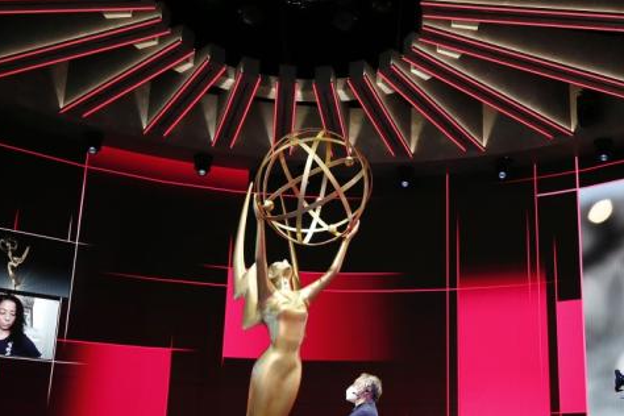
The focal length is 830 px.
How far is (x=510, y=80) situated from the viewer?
932 centimetres

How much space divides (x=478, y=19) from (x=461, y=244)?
4.55 meters

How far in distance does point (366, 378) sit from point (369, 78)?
3.85 metres

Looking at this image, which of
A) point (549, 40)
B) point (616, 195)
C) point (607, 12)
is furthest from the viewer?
point (616, 195)

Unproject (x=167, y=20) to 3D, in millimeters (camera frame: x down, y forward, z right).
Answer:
(-1661, 7840, -1254)

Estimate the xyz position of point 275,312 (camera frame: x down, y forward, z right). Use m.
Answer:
(1.00, 7.96, -0.33)

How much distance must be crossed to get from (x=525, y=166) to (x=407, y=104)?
1.85 meters

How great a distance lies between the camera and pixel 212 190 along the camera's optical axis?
38.7ft

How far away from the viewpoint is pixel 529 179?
1096 centimetres

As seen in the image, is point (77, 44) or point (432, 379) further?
point (432, 379)

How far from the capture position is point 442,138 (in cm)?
1080

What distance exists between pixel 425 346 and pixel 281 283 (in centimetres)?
355

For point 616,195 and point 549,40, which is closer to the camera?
point 549,40

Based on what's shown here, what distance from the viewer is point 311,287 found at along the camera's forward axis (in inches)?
319

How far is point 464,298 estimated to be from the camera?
10953 mm

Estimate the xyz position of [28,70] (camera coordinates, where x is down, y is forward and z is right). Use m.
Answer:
(-1.50, 9.91, -3.09)

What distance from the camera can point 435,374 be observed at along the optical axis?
10855 millimetres

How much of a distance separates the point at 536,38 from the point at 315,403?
5.62 metres

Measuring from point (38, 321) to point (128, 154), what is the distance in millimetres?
2548

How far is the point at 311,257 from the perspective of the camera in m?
11.8

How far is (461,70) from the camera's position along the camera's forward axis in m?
8.43

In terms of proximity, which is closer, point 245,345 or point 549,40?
point 549,40

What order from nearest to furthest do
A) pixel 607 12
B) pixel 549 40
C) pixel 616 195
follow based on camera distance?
pixel 607 12
pixel 549 40
pixel 616 195
